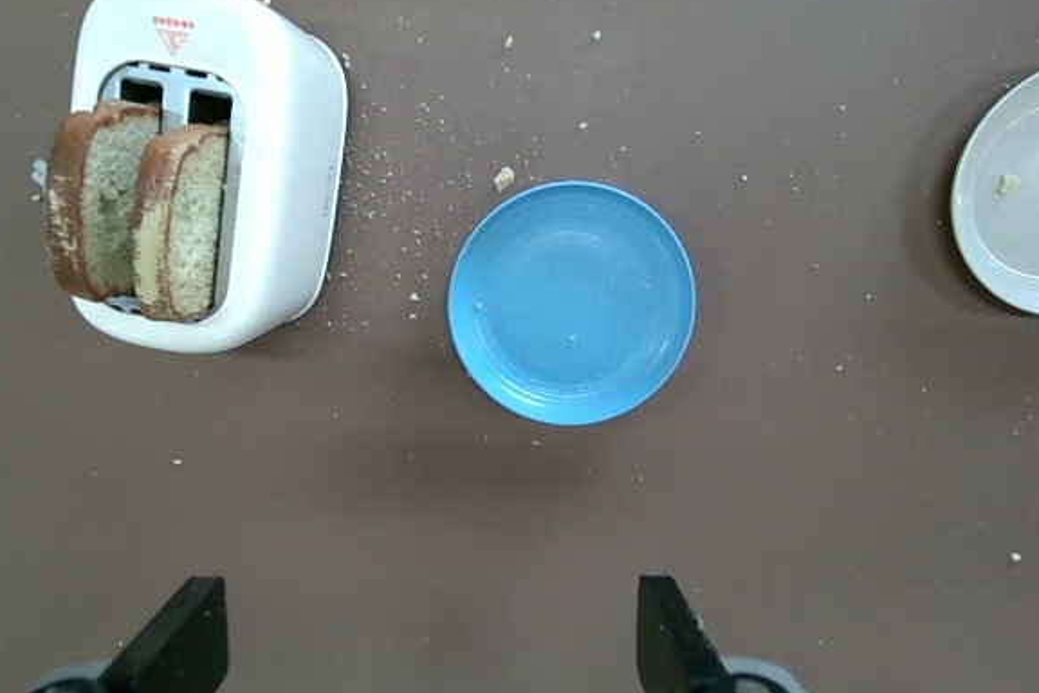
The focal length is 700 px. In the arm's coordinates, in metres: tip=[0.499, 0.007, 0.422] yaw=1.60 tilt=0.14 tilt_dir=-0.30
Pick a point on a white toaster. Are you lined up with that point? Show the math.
White toaster: at (289, 112)
Spot straight below the gripper: (489, 290)
Gap right in the picture ~ -0.113 m
Gap up in the picture ~ 0.134 m
Picture right, in the arm's axes = (cos(yaw), sin(yaw)) = (cos(1.60), sin(1.60)) = (-0.029, 1.000)
Picture up, in the arm's axes = (-sin(yaw), cos(yaw)) = (-1.000, -0.029)
Move = gap right * picture right + gap up * picture up = -0.113 * (-0.029, 1.000) + 0.134 * (-1.000, -0.029) = (-0.131, -0.117) m
Goal = tip + move = (0.499, 0.007) + (-0.131, -0.117) = (0.368, -0.110) m
Distance to move = sqrt((-0.131)**2 + (-0.117)**2) = 0.176 m
Lined up (within 0.02 m)? 0.176 >= 0.02, so no
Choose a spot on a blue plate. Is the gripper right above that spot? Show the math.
Blue plate: at (572, 302)
Spot straight below the gripper: (489, 290)
Gap right in the picture ~ 0.069 m
Gap up in the picture ~ -0.011 m
Picture right, in the arm's axes = (cos(yaw), sin(yaw)) = (cos(1.60), sin(1.60)) = (-0.029, 1.000)
Picture up, in the arm's axes = (-sin(yaw), cos(yaw)) = (-1.000, -0.029)
Move = gap right * picture right + gap up * picture up = 0.069 * (-0.029, 1.000) + (-0.011) * (-1.000, -0.029) = (0.009, 0.069) m
Goal = tip + move = (0.499, 0.007) + (0.009, 0.069) = (0.508, 0.076) m
Distance to move = sqrt(0.009**2 + 0.069**2) = 0.070 m
Lined up (within 0.02 m)? 0.070 >= 0.02, so no
